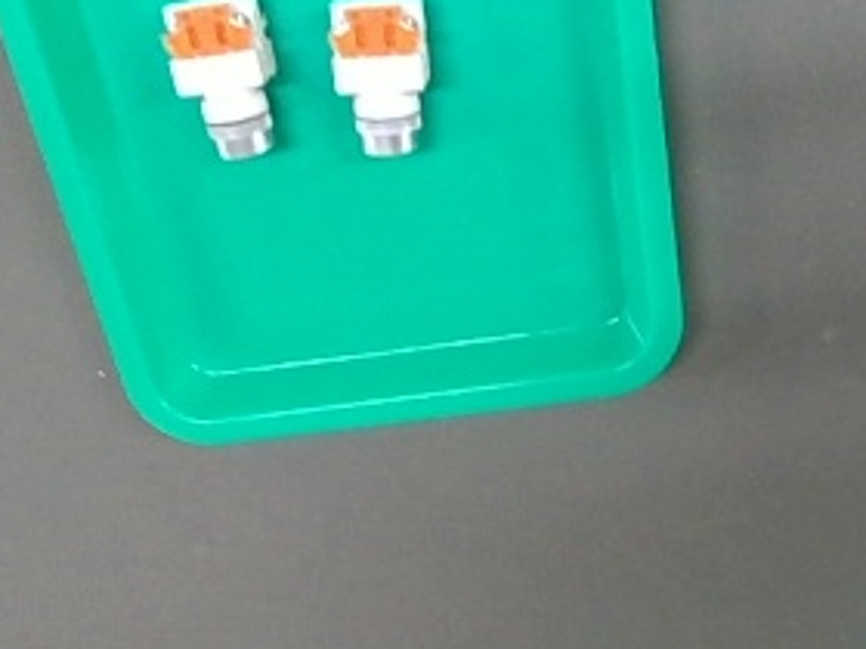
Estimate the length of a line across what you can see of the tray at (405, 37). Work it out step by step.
Real span ≈ 26.1 cm
Opposite edges: (20, 77), (651, 12)
Span in the image = sqrt((651 - 20)^2 + (77 - 12)^2) = 634 px
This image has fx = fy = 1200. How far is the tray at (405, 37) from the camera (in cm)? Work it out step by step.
Distance from the camera = focal length * real span / span in the image = 1200 * 26.1 / 634 = 49.4 cm
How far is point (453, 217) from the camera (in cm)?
54.8
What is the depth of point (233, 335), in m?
0.580
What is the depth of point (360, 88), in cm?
49.0
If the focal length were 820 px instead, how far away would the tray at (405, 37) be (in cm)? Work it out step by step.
Distance from the camera = focal length * real span / span in the image = 820 * 26.1 / 634 = 33.8 cm
